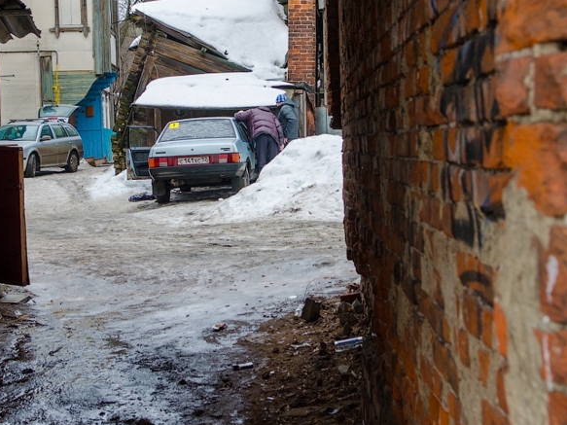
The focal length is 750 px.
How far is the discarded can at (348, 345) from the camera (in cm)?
462.5
